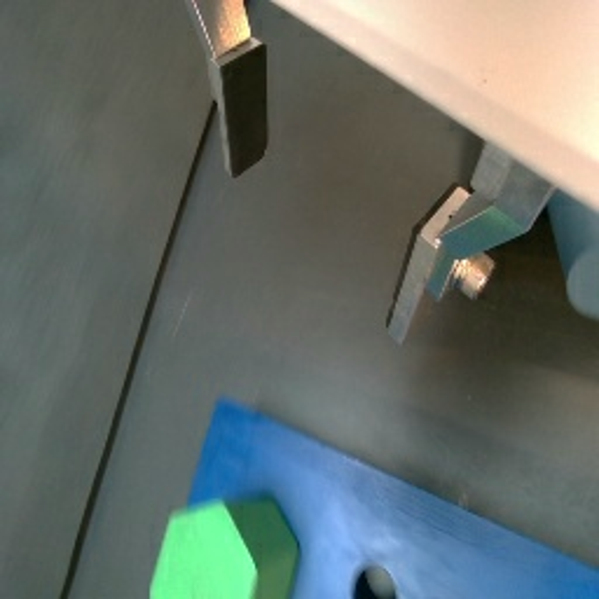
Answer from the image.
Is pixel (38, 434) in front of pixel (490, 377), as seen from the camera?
no
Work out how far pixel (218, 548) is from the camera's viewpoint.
Maybe 5.0 inches.
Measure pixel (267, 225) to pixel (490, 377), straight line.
Straight line: 6.5 inches.
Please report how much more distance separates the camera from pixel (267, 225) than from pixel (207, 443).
I'd say 3.2 inches.
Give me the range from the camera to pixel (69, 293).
Estimated at 10.0 inches.
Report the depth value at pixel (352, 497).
Approximately 6.5 inches.
